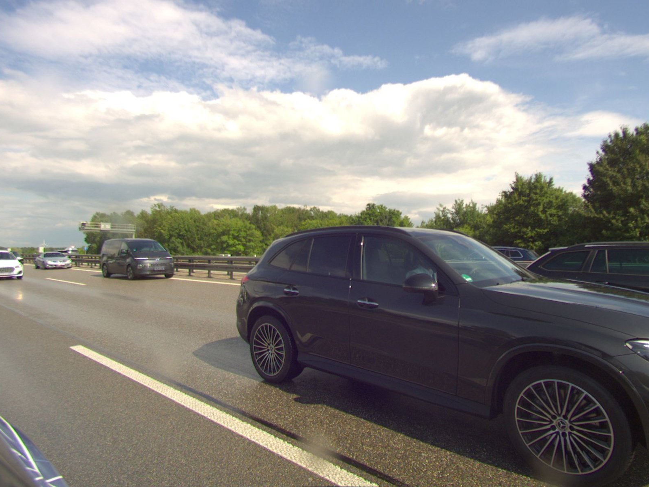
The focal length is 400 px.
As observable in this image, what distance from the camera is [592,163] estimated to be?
35.0 meters

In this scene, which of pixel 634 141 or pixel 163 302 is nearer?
pixel 163 302

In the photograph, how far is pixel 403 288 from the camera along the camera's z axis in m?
4.54

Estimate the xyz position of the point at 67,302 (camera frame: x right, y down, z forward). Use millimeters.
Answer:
(-7198, 1620, 11713)

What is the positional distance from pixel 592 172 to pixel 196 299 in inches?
1436

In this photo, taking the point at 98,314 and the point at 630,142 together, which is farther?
the point at 630,142

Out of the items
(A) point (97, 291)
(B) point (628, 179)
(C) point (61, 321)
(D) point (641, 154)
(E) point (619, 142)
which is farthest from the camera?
(E) point (619, 142)

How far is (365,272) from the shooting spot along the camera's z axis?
4391mm

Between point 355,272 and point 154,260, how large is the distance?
17.5 metres

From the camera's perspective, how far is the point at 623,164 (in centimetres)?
3070

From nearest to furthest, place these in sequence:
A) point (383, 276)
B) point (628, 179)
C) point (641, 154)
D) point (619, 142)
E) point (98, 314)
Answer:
point (383, 276) < point (98, 314) < point (628, 179) < point (641, 154) < point (619, 142)

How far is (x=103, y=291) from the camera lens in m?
14.7

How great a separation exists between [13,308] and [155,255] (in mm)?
9441

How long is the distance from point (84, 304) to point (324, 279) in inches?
394

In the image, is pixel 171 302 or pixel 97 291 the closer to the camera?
pixel 171 302

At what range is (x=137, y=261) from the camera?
1919cm

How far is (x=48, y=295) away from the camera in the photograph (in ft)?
44.8

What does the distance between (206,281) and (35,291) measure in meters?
6.43

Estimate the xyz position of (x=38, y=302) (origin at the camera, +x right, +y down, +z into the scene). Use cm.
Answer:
(-819, 163, 1200)

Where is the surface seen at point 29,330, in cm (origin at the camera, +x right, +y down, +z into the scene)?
(-539, 154, 766)

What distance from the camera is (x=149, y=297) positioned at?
41.0ft

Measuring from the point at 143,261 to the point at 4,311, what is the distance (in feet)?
30.2

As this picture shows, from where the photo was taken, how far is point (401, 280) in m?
4.57
